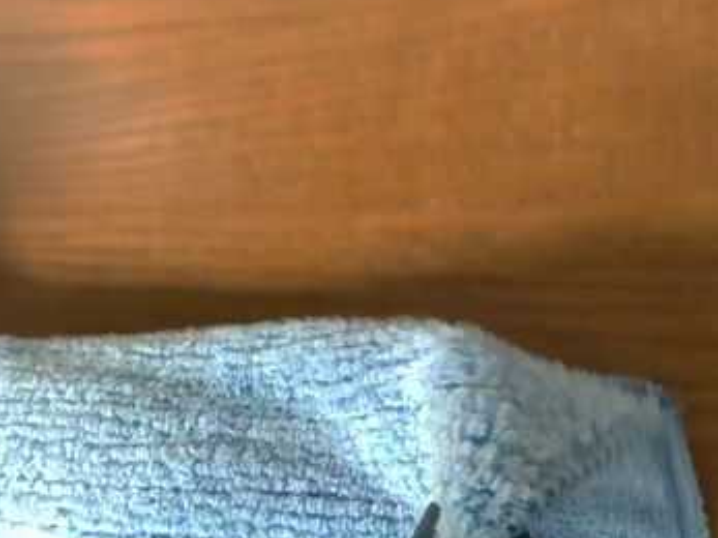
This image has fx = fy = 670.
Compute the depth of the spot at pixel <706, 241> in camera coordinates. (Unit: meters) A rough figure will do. 0.13
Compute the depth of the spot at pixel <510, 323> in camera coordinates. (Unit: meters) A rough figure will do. 0.15
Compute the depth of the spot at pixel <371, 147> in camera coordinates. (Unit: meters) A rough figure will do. 0.18
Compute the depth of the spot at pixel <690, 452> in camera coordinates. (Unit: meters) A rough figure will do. 0.13
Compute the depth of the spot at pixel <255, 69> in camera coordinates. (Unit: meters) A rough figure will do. 0.21
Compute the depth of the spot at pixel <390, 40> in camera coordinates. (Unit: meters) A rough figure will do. 0.19
